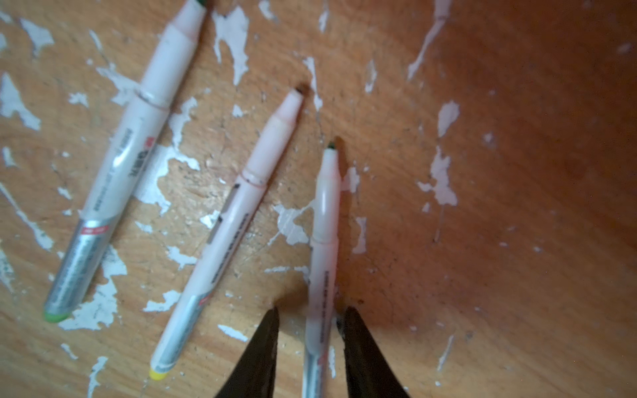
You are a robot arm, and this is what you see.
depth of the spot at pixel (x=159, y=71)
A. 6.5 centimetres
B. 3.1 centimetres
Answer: A
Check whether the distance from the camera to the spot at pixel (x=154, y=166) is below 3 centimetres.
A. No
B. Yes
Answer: A
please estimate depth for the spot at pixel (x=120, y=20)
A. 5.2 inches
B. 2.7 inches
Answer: B
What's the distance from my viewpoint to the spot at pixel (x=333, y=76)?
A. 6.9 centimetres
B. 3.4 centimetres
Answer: A
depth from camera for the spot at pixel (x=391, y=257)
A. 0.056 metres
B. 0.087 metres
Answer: B
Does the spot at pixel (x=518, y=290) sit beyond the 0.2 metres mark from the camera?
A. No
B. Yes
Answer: A
